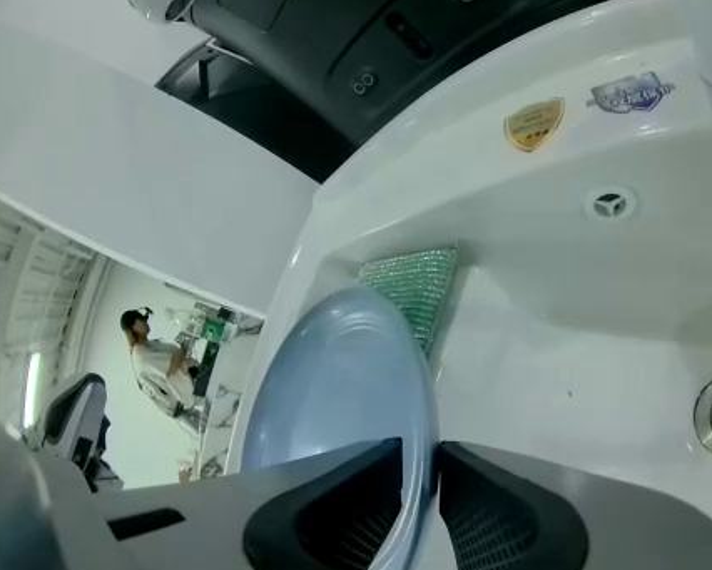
distance camera the scrubber at pixel (417,286)
[a] 57 cm
[b] 33 cm
[c] 19 cm
c
How far from the camera would you say the spot at pixel (503,256) is?
[a] 26 cm
[b] 15 cm
b
So how far away from us is the spot at pixel (552,433) in this picture?
[a] 6 cm
[b] 9 cm
[c] 13 cm
c
the camera and the spot at pixel (528,402) less than 7.3 cm apart?
[a] No
[b] Yes
a
